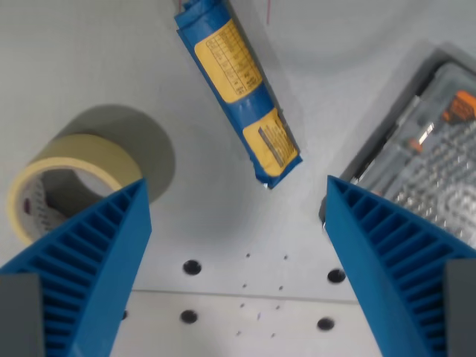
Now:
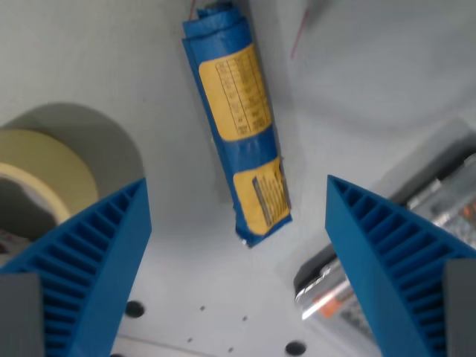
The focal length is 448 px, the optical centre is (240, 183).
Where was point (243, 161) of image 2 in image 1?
[247, 116]
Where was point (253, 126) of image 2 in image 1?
[248, 85]
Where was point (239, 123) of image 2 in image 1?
[236, 85]
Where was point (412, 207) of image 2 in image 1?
[400, 125]
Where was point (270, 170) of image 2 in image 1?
[271, 119]
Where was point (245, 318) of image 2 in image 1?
[286, 257]
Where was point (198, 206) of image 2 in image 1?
[223, 167]
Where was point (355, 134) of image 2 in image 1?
[337, 75]
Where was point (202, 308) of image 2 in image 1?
[247, 255]
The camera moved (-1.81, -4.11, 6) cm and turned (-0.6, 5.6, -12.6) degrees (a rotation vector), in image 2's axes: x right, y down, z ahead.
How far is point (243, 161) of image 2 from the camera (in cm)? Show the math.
Same point in image 1: (247, 116)
Lens distortion: small
With the camera's turn undone = (247, 116) rotated by (0.6, -5.6, 12.6) degrees = (219, 109)
Parallax in y = 109 - 161 = -52 px
Pixels from centre = 109 - 183 = -74 px
Depth = (focal length × move down - pixels from centre × move ahead) / parallax = (448 × (-4.11) - (-74) × 6) / (-52) = (-1841.28 - (-444)) / (-52) = -1397.28 / (-52) = 26.9 cm
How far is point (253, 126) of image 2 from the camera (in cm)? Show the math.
Same point in image 1: (248, 85)
Lens distortion: small
With the camera's turn undone = (248, 85) rotated by (0.6, -5.6, 12.6) degrees = (226, 79)
Parallax in y = 79 - 126 = -47 px
Pixels from centre = 79 - 183 = -104 px
Depth = (focal length × move down - pixels from centre × move ahead) / parallax = (448 × (-4.11) - (-104) × 6) / (-47) = (-1841.28 - (-624)) / (-47) = -1217.28 / (-47) = 25.9 cm
